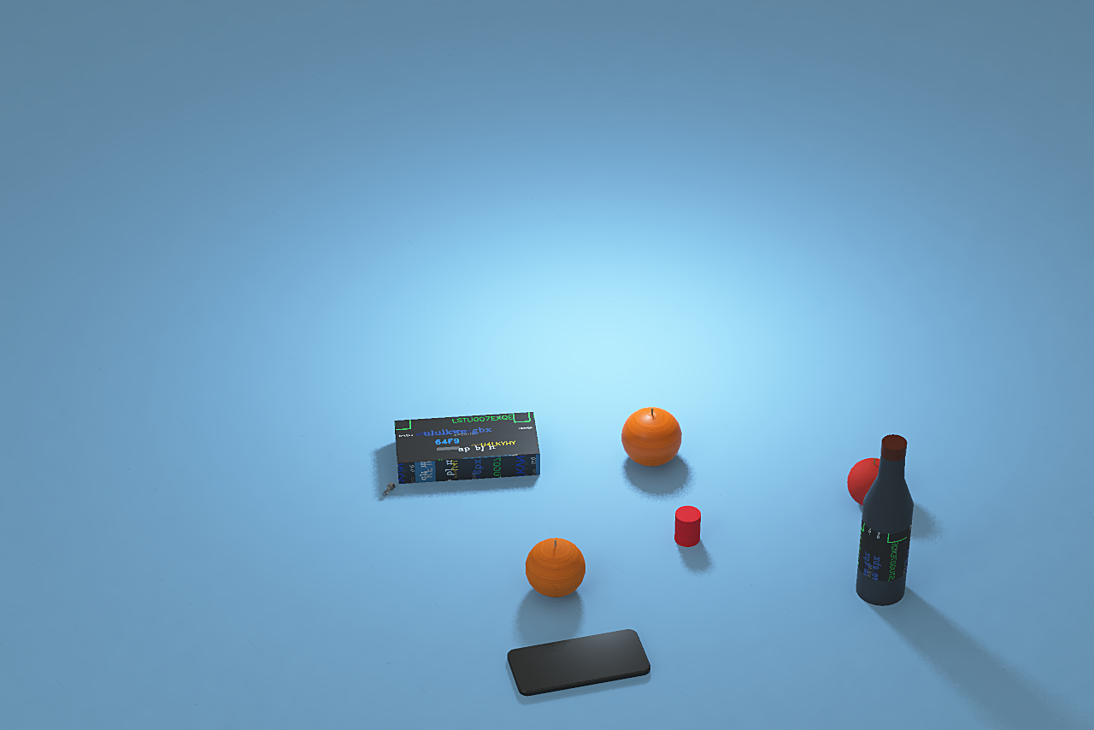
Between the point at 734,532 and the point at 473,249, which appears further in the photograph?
the point at 473,249

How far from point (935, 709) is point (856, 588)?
0.720ft

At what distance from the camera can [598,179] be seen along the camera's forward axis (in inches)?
154.80

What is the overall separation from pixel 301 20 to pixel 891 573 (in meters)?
1.703

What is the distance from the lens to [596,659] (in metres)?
3.056

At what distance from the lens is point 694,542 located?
3.232m

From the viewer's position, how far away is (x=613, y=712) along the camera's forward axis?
2.996m

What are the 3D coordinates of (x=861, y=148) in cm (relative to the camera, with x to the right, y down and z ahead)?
(49.1, -33.8, 400.1)

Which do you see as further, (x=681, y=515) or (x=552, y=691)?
(x=681, y=515)

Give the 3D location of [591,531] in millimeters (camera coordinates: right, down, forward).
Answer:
(56, 211, 3259)

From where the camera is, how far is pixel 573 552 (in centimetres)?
313.1

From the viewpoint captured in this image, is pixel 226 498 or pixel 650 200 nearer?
pixel 226 498

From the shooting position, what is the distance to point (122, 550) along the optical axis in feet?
10.606

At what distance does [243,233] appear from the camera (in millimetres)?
3814

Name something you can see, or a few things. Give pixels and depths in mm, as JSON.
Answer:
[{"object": "bottle", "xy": [885, 529], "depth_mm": 3071}, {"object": "phone", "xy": [578, 662], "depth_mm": 3052}]

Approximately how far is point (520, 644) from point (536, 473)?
0.325 meters

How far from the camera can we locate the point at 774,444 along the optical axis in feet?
11.161

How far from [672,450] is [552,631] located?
345mm
